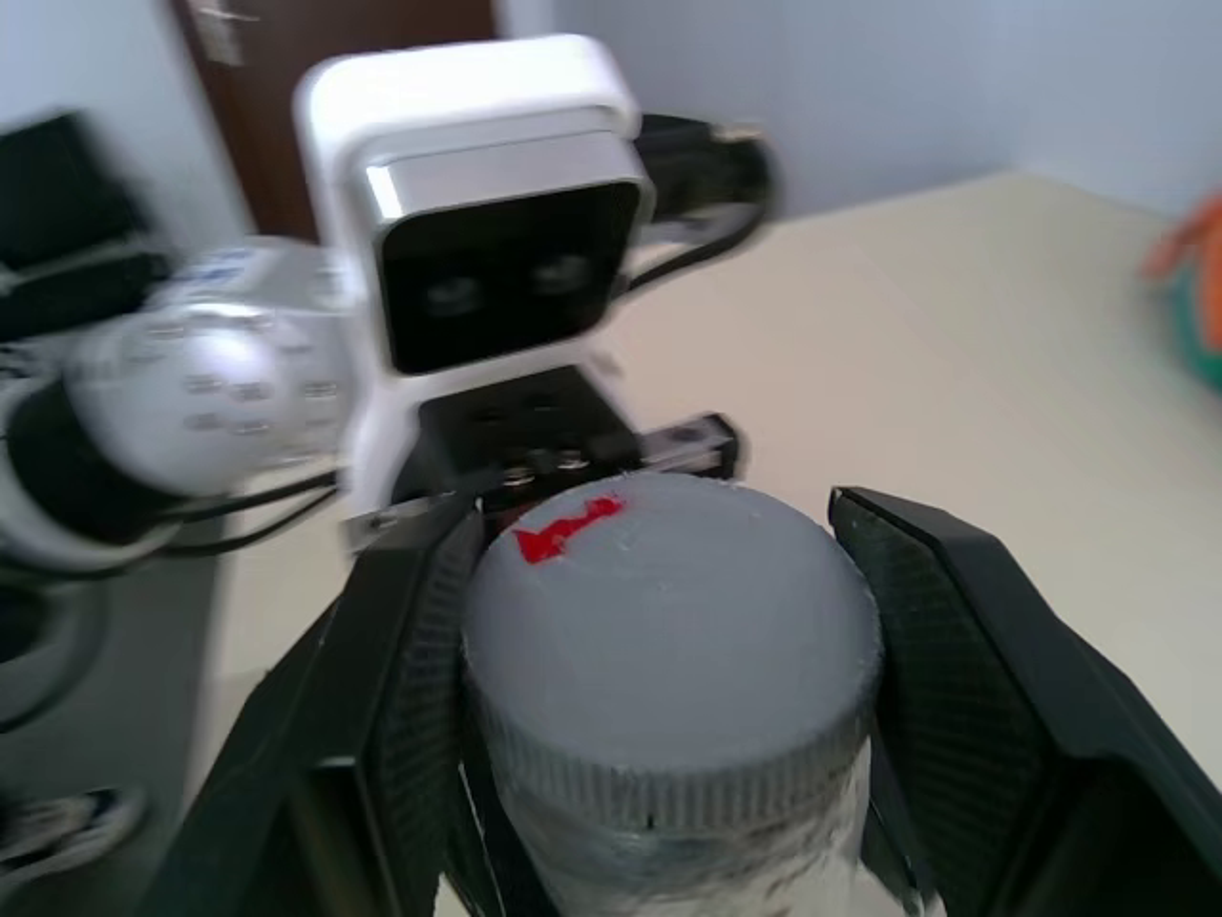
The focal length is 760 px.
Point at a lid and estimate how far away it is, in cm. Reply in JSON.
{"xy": [669, 652], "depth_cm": 7.7}
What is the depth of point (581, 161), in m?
0.114
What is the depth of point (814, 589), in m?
0.083
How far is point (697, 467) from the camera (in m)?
0.159
